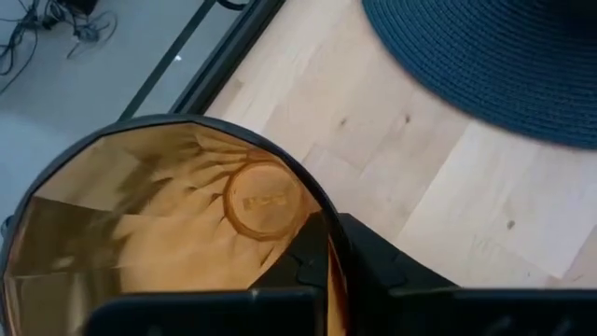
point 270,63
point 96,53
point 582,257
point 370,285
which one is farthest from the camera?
point 96,53

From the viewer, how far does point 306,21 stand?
0.279 metres

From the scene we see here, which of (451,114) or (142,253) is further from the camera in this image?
(451,114)

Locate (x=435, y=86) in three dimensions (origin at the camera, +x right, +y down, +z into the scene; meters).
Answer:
(0.102, -0.065, 0.228)

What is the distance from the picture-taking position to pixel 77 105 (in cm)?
158.7

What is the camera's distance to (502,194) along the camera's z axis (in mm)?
199

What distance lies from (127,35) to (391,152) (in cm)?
187.9

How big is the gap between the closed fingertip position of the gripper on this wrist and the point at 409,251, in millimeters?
120

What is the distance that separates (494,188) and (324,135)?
126mm

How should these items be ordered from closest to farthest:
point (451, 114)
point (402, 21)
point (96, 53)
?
point (451, 114), point (402, 21), point (96, 53)

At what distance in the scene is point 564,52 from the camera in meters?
0.209

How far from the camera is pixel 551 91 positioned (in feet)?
0.672

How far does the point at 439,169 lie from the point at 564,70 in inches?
4.25

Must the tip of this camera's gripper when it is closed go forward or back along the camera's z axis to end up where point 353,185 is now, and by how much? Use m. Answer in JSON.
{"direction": "forward", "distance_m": 0.118}

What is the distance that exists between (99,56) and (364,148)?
193.3cm

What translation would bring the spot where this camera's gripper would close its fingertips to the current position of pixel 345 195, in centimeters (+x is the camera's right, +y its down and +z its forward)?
(2.3, -0.1, 11.7)

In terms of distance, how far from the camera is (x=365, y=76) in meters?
0.248

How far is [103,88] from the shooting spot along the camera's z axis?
5.159 feet

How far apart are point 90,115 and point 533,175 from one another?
6.069 feet

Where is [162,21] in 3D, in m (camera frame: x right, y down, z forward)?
(-0.729, -0.793, 1.581)

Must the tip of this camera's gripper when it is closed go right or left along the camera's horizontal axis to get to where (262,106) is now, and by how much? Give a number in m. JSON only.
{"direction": "left", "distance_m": 0.044}

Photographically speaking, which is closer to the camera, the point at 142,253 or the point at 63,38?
the point at 142,253

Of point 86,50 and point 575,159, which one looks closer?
point 575,159

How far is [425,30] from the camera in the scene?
0.792 feet

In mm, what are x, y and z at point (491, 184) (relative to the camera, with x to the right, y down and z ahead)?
(128, 9, 202)

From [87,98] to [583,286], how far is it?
1969mm

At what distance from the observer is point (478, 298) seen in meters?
0.035
